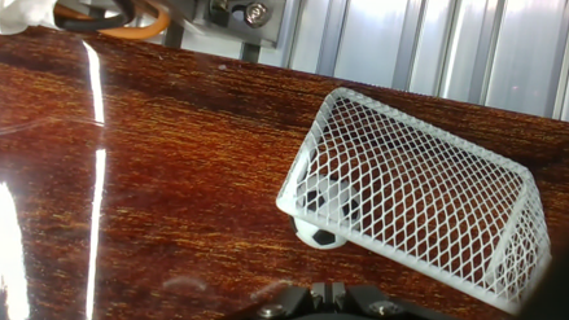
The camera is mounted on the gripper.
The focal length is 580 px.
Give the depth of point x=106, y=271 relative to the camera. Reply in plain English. Around 0.307 m.
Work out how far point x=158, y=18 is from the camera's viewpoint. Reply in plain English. Estimated at 0.279 m.
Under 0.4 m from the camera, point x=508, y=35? yes
